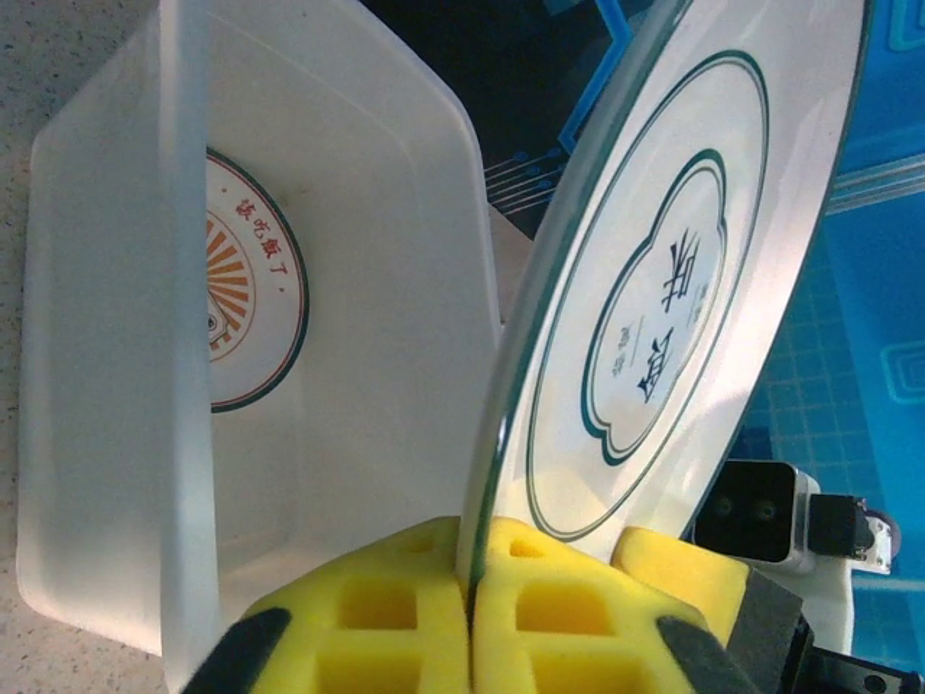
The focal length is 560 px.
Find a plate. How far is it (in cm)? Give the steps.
Location: (257, 281)
Edge pixels: (254, 181), (259, 398)
Span in pixels = √((259 − 254)² + (398 − 181)²) = 217 px
Physical span ≈ 16.1 cm
Depth = focal length × physical span ÷ span in pixels = 560 × 16.1 ÷ 217 = 41.5 cm
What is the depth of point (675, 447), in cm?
18.9
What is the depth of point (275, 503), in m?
0.414
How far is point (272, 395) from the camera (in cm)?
42.7
